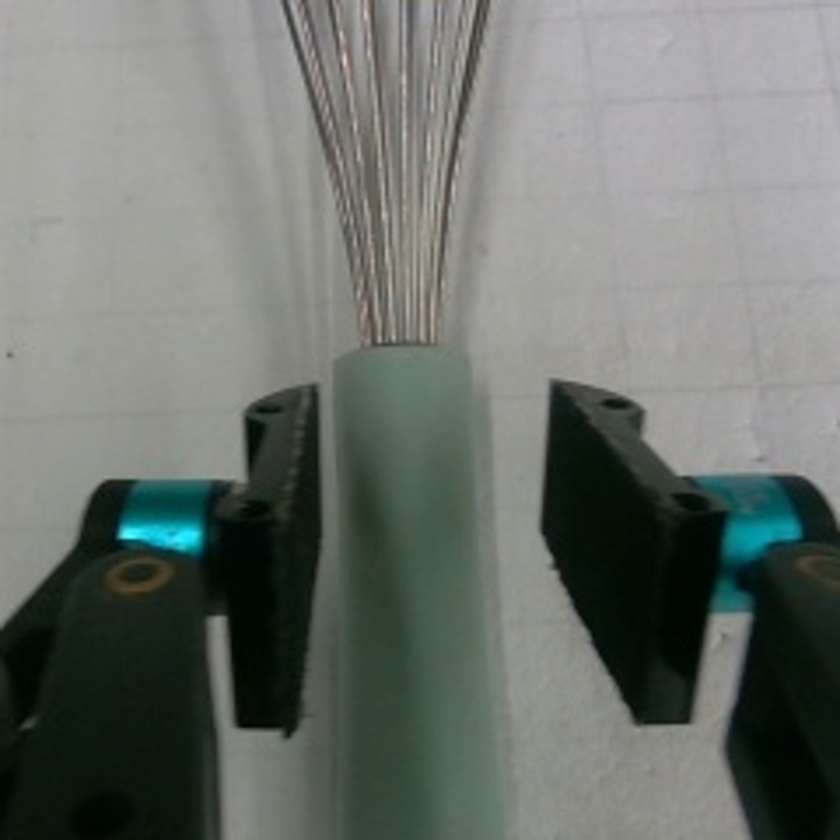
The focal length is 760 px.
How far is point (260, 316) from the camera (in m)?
0.144
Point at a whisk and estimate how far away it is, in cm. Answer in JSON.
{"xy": [397, 526], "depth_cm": 9.1}
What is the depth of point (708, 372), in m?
0.139
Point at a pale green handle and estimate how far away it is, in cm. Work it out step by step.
Location: (421, 768)
Opposite edges: (345, 594), (485, 592)
Apparent size = sqrt((485 - 345)^2 + (594 - 592)^2) = 140 px
True size: about 1.7 cm
Depth = focal length * true size / apparent size = 760 * 1.7 / 140 = 9.2 cm
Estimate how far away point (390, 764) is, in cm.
9.0
